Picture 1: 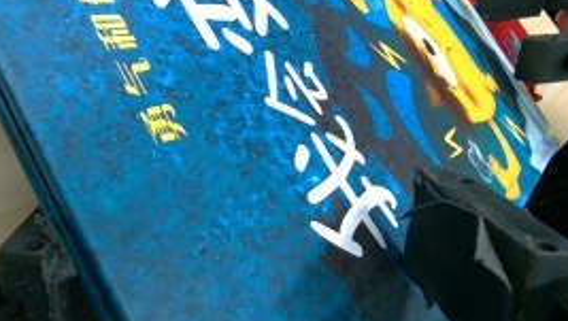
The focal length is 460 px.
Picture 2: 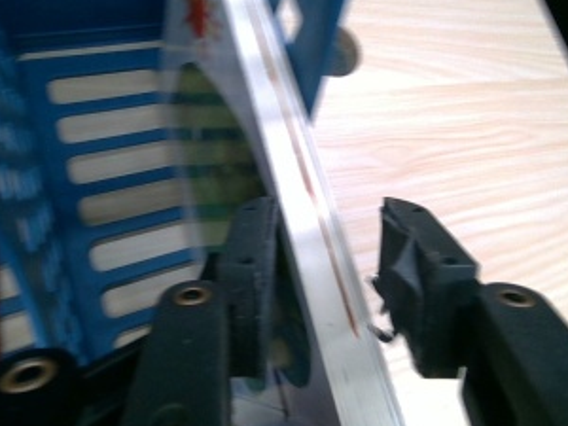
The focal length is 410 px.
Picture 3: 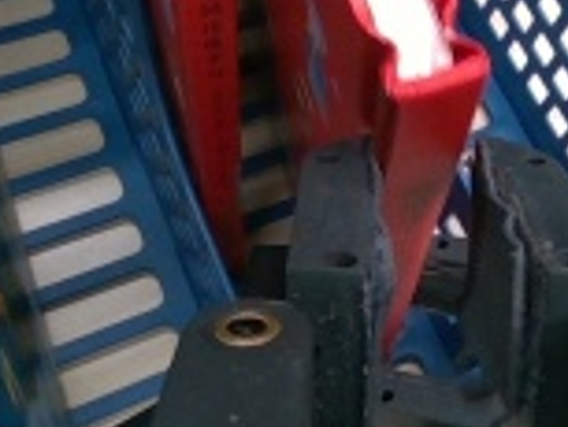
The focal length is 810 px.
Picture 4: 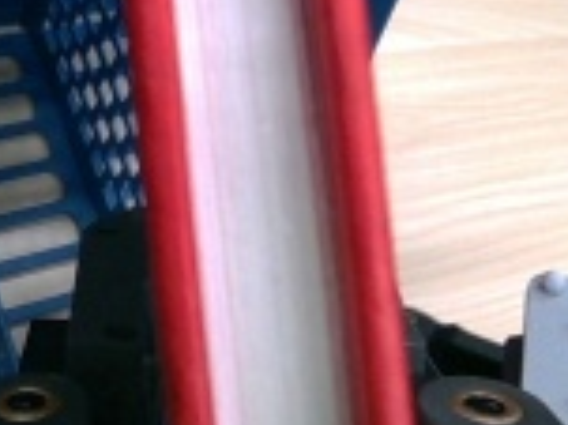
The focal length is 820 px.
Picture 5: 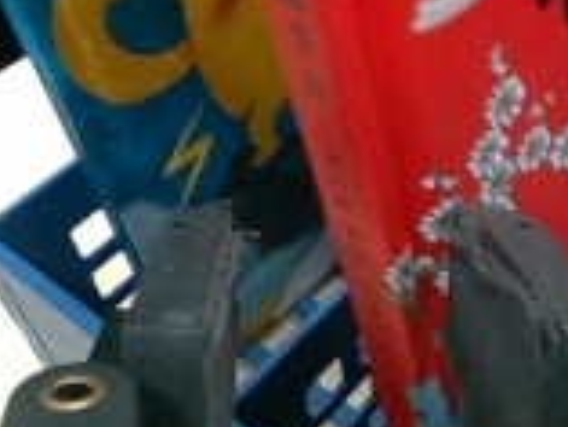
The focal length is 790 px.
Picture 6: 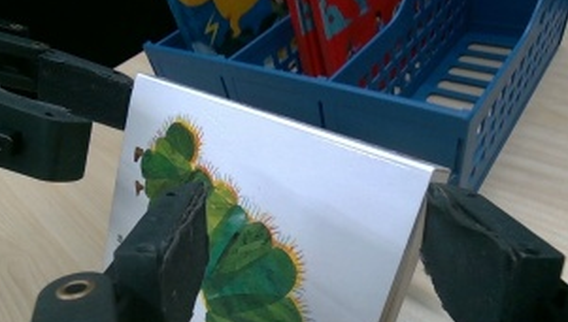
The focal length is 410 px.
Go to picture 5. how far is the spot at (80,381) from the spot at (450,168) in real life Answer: 4.7 centimetres
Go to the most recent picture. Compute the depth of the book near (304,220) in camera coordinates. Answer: 10.1 centimetres
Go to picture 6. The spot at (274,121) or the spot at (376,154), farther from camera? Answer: the spot at (274,121)
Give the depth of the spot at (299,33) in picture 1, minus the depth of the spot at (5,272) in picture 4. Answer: -21.1 centimetres
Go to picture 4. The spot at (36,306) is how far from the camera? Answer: 37.4 centimetres
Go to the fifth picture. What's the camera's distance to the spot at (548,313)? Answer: 7.3 centimetres
